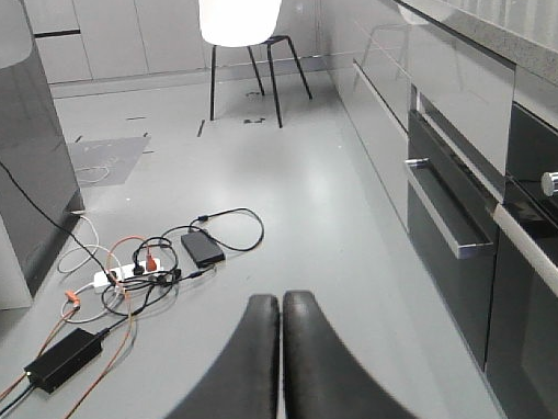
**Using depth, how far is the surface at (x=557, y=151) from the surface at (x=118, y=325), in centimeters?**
124.6 centimeters.

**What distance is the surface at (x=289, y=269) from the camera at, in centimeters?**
173.4 centimeters.

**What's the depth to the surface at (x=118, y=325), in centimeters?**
155.5 centimeters.

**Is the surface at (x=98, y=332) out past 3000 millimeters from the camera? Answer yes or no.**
No.

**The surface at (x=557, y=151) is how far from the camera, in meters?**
0.701 meters.

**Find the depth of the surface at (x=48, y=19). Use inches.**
141.0 inches.

